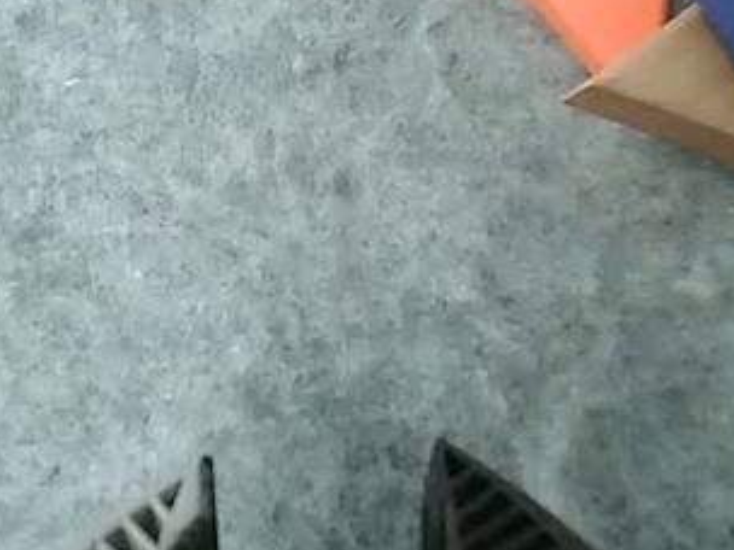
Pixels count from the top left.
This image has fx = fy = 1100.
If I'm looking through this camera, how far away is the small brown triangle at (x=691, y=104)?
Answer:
0.146 metres.
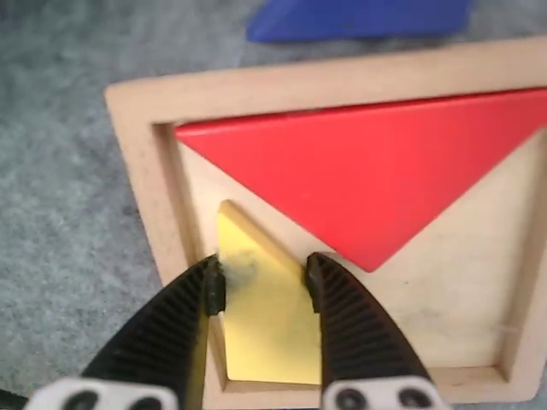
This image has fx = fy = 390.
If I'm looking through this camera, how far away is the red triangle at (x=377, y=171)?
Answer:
0.108 metres.
